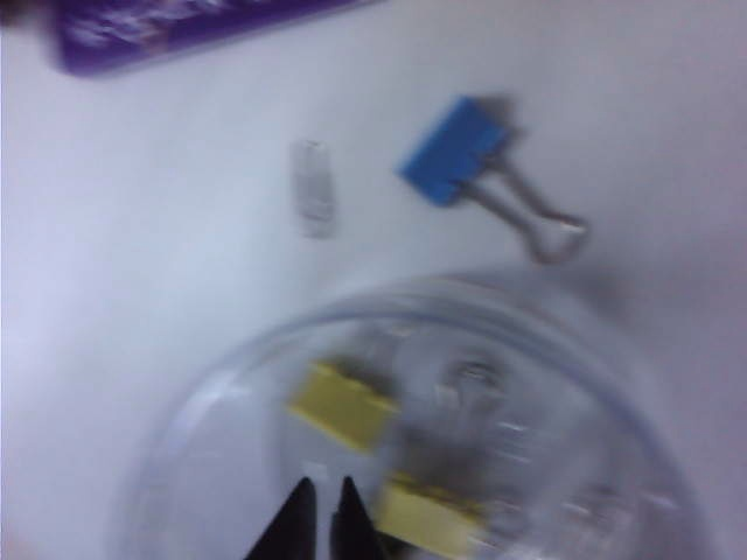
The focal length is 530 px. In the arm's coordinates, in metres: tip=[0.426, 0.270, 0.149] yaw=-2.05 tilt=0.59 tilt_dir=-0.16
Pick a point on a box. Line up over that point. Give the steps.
Box: pixel (409, 421)
Going straight down, the gripper lands at: (389, 415)
Gap right in the image ≈ 0.005 m
Gap up in the image ≈ -0.003 m
Image right, in the arm's axes = (cos(yaw), sin(yaw)) = (cos(-2.05), sin(-2.05)) = (-0.461, -0.887)
Image up, in the arm's axes = (-sin(yaw), cos(yaw)) = (0.887, -0.461)
Move = gap right × image right + gap up × image up = 0.005 × (-0.461, -0.887) + (-0.003) × (0.887, -0.461) = (-0.005, -0.003) m
Goal = tip + move = (0.426, 0.270) + (-0.005, -0.003) = (0.421, 0.267) m
Distance to move = √((-0.005)² + (-0.003)²) = 0.006 m
Lined up before the move (within 0.02 m)? 0.006 < 0.02, so yes
